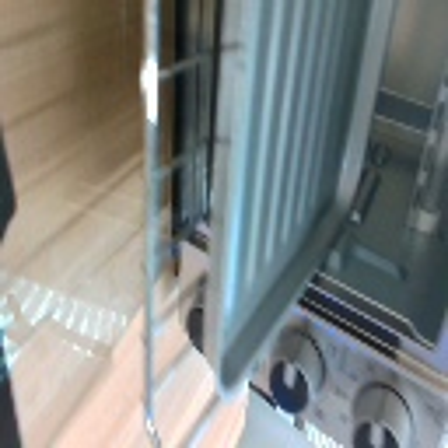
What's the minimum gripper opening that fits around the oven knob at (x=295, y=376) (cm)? About 3.5 cm.
